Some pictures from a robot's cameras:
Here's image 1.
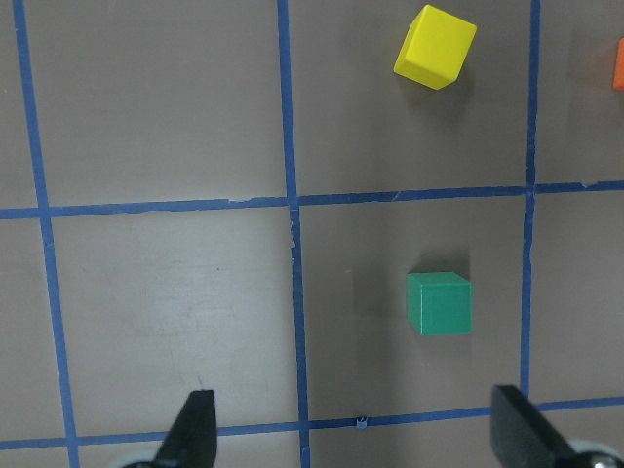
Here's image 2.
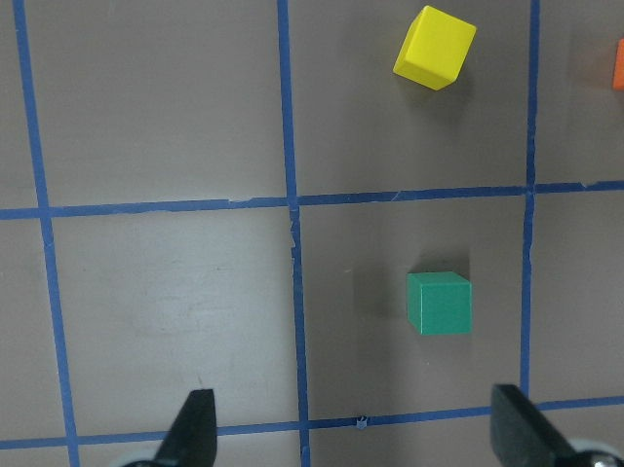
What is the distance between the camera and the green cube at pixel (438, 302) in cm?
Its depth is about 41.6 centimeters.
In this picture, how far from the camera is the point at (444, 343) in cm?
Around 47.4 centimeters.
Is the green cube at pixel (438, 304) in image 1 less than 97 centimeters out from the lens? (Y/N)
Y
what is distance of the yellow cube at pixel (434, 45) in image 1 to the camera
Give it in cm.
That's 38.5 centimeters.
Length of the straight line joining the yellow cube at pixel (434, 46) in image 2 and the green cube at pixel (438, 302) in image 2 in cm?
22.6 centimeters or so.
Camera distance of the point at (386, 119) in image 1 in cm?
Somewhere near 43.9 centimeters.
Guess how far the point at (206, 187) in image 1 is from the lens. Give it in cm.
The camera is 43.7 centimeters from the point at (206, 187) in image 1.
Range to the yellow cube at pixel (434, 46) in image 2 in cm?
38.6 centimeters or so.
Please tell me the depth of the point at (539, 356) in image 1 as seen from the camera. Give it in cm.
The depth is 48.3 centimeters.
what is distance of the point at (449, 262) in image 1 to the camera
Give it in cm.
I'd estimate 46.2 centimeters.
